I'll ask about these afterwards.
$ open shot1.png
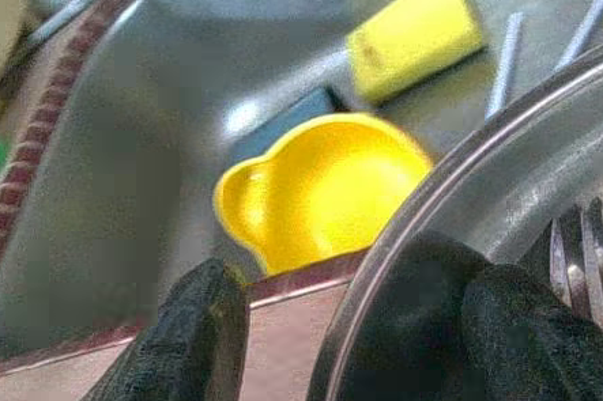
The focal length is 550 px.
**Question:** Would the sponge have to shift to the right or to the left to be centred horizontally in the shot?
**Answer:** left

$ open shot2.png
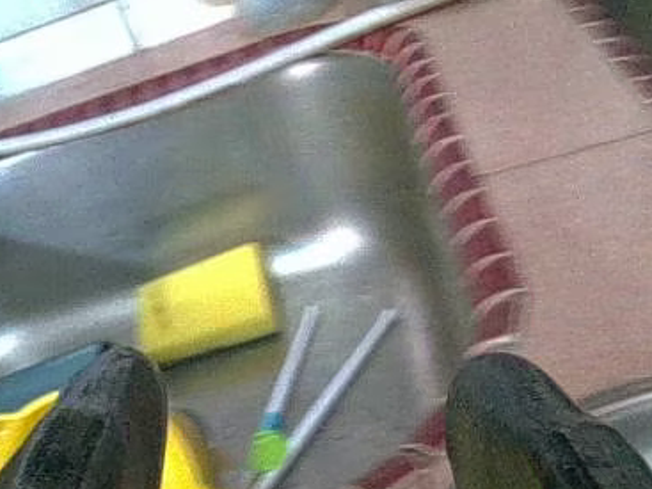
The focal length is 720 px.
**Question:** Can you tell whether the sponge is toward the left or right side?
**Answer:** left

